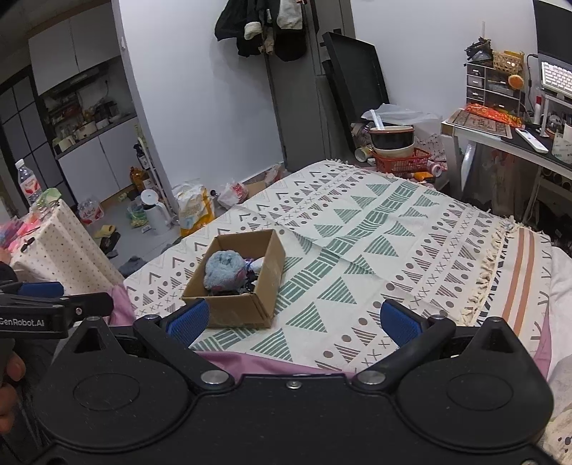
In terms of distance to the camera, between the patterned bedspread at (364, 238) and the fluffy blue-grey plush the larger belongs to the patterned bedspread.
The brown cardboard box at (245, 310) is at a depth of 0.436 metres.
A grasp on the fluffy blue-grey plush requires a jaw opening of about 0.082 metres.
